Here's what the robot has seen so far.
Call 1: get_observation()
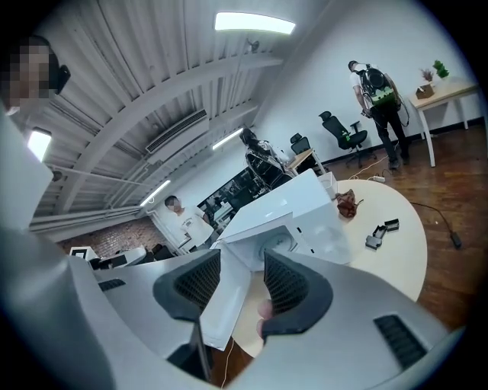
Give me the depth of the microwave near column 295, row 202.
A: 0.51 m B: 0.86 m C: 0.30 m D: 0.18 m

C

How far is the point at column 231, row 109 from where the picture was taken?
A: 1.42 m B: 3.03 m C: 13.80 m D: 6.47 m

B

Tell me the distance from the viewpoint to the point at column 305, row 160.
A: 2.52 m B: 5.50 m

A

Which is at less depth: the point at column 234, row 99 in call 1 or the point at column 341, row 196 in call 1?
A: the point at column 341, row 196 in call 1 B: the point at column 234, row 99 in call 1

A

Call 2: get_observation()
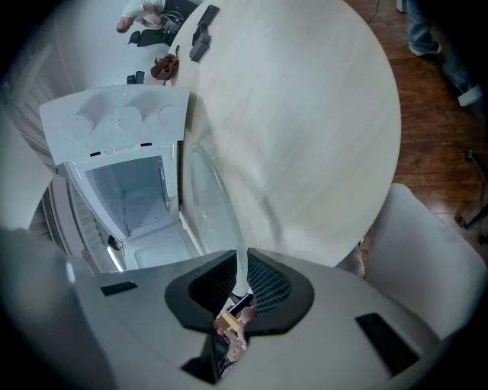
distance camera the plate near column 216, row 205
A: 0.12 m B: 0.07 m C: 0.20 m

C

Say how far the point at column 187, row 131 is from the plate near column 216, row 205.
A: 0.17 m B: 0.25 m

A

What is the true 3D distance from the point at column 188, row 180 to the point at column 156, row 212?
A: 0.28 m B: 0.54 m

A

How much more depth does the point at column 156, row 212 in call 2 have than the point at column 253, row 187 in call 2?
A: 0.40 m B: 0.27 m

B

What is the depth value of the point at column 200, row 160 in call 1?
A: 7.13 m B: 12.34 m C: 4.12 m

C

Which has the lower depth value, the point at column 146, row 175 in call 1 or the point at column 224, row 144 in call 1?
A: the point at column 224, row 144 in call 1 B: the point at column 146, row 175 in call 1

B

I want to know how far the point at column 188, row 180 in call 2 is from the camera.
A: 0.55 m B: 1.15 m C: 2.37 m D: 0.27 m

D

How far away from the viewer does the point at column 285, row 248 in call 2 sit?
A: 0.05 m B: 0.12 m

B

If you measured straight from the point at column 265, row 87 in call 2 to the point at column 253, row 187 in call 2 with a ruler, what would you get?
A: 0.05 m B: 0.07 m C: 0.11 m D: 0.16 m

C

